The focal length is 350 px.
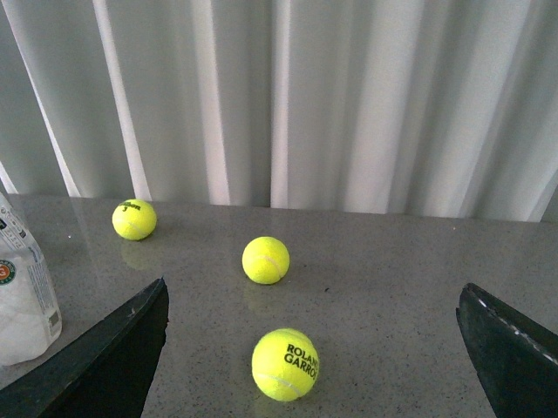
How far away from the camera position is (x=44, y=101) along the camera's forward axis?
23.34 inches

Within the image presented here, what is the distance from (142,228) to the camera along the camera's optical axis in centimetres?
56.7

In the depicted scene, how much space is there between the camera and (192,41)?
0.57m

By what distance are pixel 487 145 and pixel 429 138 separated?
0.326 feet

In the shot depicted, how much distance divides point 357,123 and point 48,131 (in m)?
0.56

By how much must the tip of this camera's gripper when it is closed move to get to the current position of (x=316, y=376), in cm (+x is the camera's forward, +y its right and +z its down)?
(23.9, 2.8, 13.8)

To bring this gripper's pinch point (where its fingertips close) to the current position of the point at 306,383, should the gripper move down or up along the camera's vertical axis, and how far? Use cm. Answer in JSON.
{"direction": "down", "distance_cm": 13.9}

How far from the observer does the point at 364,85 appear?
585mm

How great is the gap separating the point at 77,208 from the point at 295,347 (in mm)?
558

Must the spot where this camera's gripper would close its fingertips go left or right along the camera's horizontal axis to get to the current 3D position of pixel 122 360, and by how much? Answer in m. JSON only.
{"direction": "left", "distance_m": 0.042}

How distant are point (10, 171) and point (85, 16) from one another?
1.183ft

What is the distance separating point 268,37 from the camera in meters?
0.56

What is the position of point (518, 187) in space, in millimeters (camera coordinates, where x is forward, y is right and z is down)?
(675, 469, -50)

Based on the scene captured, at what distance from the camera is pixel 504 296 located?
498mm

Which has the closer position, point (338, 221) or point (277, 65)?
point (277, 65)

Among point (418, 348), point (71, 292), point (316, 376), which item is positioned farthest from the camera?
point (71, 292)

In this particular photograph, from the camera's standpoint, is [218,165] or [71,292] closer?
[71,292]

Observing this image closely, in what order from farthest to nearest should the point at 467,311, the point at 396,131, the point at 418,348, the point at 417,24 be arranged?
the point at 396,131 → the point at 417,24 → the point at 418,348 → the point at 467,311

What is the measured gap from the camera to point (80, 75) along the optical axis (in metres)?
0.61

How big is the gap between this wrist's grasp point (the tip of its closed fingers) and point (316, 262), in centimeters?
45.8

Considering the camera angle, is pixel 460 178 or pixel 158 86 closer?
pixel 158 86

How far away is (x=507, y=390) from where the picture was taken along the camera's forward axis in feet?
0.26

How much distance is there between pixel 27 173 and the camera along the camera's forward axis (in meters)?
0.71

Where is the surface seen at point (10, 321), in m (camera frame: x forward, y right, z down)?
(0.350, -0.274, 0.111)

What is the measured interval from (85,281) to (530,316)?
0.62m

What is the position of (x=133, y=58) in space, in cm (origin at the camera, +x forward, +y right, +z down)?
(56.5, -23.9, -25.4)

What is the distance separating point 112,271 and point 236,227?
0.22 m
